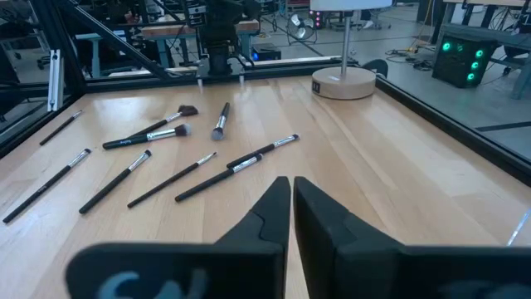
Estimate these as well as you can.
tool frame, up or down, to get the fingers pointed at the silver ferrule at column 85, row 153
down

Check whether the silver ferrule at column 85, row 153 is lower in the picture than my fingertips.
no

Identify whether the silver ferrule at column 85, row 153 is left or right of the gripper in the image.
left

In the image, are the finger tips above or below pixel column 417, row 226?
above

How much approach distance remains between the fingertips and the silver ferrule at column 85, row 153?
approximately 0.305 m

